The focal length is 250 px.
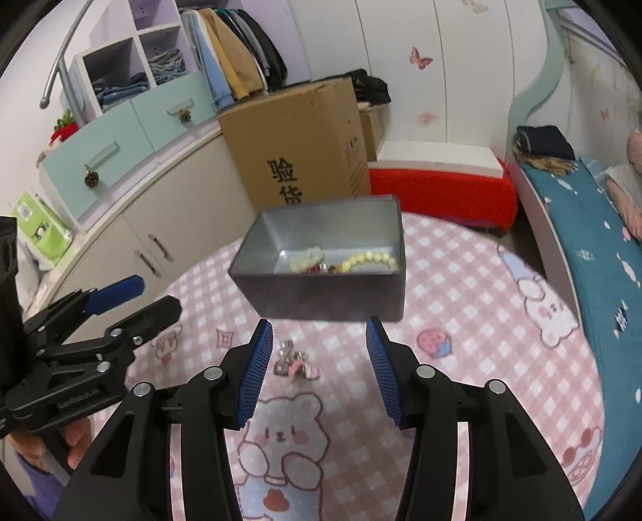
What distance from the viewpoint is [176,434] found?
17.0cm

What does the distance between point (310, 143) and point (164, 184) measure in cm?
50.0

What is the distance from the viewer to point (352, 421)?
0.159m

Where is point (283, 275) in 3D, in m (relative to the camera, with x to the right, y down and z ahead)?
(-0.025, 0.006, 0.185)

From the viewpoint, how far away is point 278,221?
26.7 cm

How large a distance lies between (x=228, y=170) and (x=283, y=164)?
0.248 metres

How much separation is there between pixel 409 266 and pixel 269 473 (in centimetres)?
23.4

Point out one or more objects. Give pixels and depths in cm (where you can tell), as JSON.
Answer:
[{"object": "metal tin", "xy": [321, 293], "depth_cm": 19.2}, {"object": "small silver-and-pink trinket", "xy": [295, 363], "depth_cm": 20.3}, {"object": "pink checked counter", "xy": [462, 289], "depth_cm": 21.0}, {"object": "pearl bracelet", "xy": [369, 259]}]

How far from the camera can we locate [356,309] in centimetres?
20.3

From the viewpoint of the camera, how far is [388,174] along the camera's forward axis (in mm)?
1099

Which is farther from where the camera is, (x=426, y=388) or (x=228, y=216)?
(x=228, y=216)

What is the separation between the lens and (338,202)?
0.235 m

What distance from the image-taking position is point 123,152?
56.9 cm

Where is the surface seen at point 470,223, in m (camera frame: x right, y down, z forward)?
(0.807, -0.226, 1.107)

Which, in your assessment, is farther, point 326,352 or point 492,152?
point 492,152

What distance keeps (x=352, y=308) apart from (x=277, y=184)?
829 millimetres

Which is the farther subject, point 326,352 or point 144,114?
point 144,114

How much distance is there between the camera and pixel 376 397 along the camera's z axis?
0.168 m
